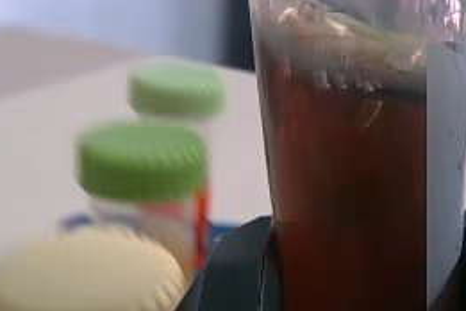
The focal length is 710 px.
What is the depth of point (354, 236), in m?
0.08
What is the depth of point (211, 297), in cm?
7.4
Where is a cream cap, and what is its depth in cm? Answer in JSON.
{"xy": [77, 302], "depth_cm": 11.7}
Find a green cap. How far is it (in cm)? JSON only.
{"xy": [133, 161], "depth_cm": 18.0}
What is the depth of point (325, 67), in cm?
7.5
